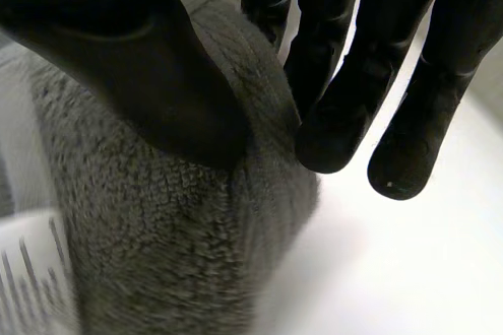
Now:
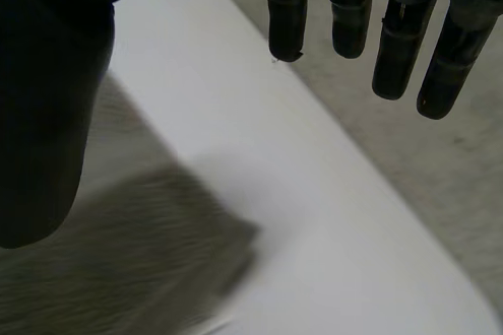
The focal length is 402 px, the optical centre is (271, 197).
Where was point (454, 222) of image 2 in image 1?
out of view
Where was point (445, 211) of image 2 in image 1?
out of view
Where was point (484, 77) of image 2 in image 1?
out of view
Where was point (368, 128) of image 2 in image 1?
out of view
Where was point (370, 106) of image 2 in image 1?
out of view
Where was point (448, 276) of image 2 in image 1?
out of view
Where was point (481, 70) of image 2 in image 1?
out of view
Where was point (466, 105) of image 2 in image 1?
out of view
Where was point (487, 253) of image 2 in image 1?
out of view
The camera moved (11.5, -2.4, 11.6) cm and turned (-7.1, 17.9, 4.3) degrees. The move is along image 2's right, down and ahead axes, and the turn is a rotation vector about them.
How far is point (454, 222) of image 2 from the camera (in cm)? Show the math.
In image 1: out of view, so can't triangulate
Depth by eye ≈ 55.2 cm
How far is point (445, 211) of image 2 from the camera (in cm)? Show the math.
In image 1: out of view, so can't triangulate
Depth by eye ≈ 55.2 cm
